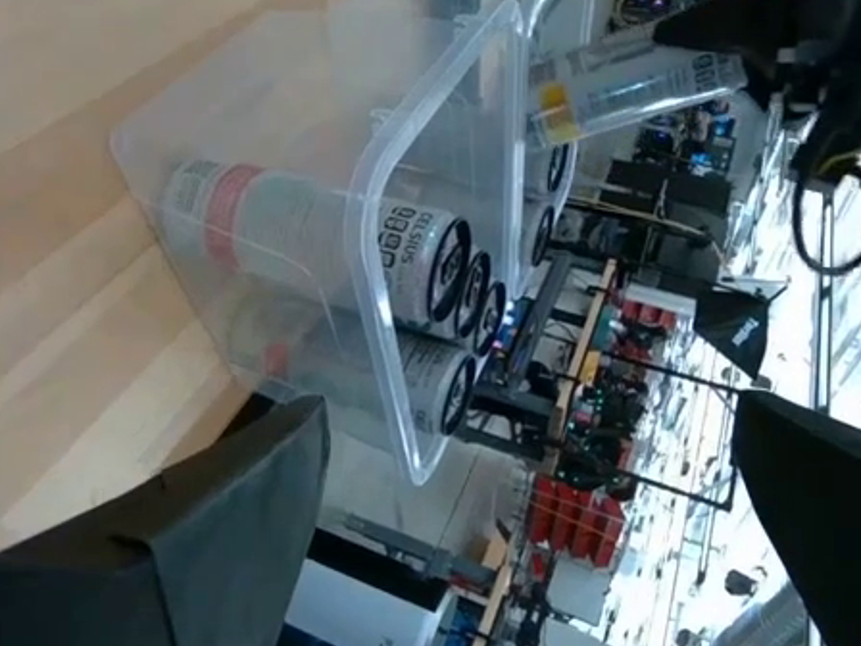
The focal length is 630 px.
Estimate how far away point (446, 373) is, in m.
0.37
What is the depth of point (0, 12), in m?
0.23
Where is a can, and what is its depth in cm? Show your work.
Position in the image: (625, 79)
Endpoints: (615, 35), (640, 120)
Span in pixels = sqrt((640 - 615)^2 + (120 - 35)^2) = 89 px
Real span: about 5.4 cm
Depth = focal length * real span / span in pixels = 630 * 5.4 / 89 = 38.2 cm
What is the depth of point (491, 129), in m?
0.37
